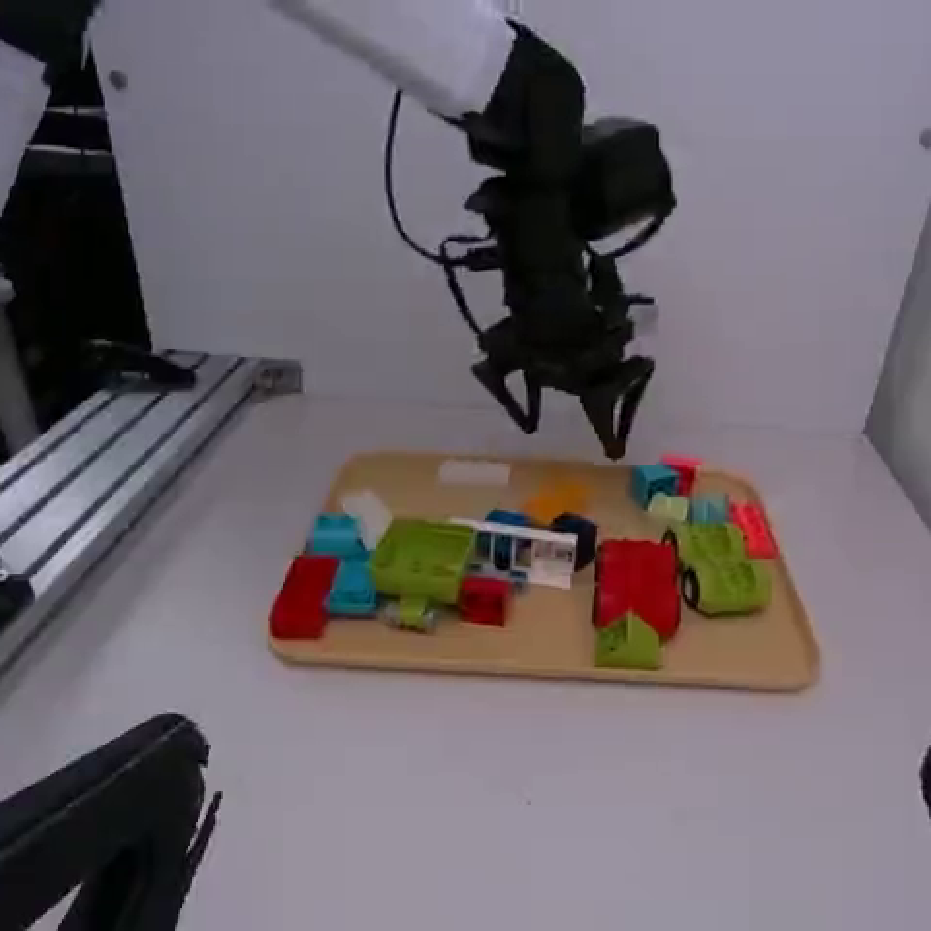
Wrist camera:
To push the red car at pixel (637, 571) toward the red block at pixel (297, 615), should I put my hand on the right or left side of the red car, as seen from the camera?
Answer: right
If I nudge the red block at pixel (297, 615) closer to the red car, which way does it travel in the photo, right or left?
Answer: right
